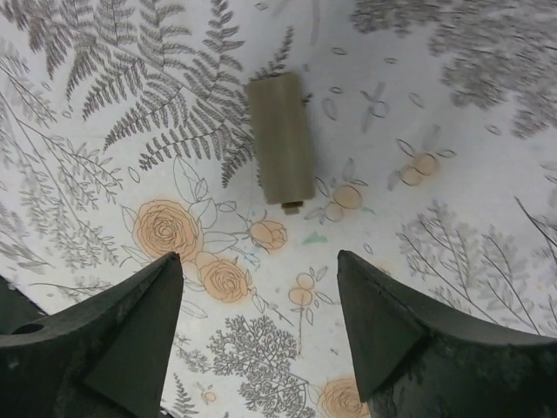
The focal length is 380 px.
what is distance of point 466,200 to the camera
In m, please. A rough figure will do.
Estimated at 0.17 meters.
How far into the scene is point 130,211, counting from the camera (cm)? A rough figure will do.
Estimated at 20 centimeters.
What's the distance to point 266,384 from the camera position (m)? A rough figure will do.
It's about 0.23 meters away.
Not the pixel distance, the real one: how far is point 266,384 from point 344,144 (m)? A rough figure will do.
That's roughly 0.15 meters.
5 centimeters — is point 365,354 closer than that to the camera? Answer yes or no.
No.
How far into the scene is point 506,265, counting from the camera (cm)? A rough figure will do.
Point 506,265 sits about 18 centimeters away.
